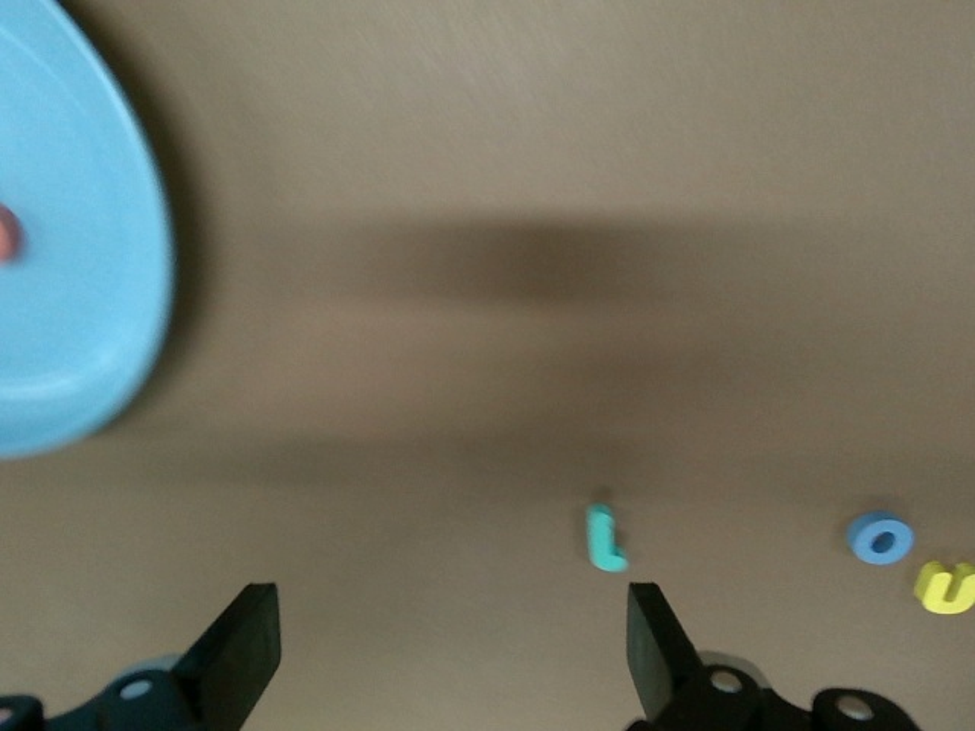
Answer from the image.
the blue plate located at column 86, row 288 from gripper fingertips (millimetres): 186
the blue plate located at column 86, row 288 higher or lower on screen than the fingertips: higher
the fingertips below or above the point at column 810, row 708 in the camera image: above
